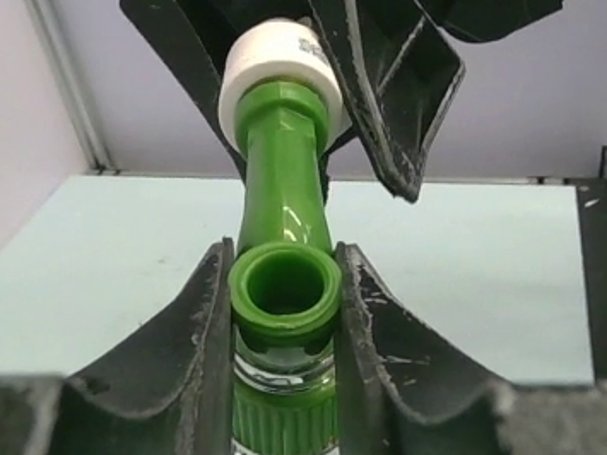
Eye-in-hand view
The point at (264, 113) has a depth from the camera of 19 cm.
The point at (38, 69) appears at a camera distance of 91 cm.
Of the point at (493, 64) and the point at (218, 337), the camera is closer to the point at (218, 337).
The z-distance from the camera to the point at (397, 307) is 11 cm.
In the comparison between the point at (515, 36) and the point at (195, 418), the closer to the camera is the point at (195, 418).
